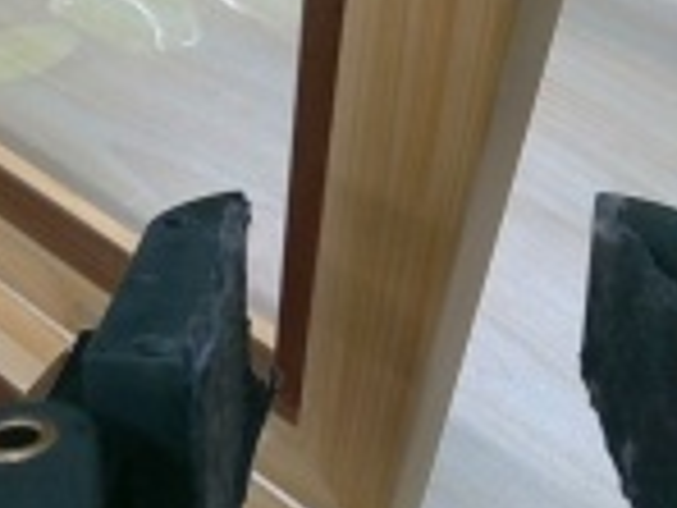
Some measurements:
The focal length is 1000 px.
<question>Seen from the camera, which is farther off, pixel 313,327 or pixel 528,66? Reply in plain English.</question>
<answer>I think pixel 313,327.</answer>
<question>whats closer to the camera pixel 450,437 or pixel 75,208
Reply in plain English.</question>
<answer>Going with pixel 75,208.</answer>
<question>Depth to pixel 478,52, please. In inches, please. Round it. Reply in plain English.</question>
<answer>I'd say 4 inches.</answer>
<question>Between pixel 313,327 and pixel 478,52, how far is it in inches? Round it. Reply in plain English.</question>
<answer>Roughly 2 inches.</answer>
<question>Please tell me the depth of pixel 93,112 as seen from the camera. In inches, please. Round it. Reply in plain English.</question>
<answer>12 inches or so.</answer>
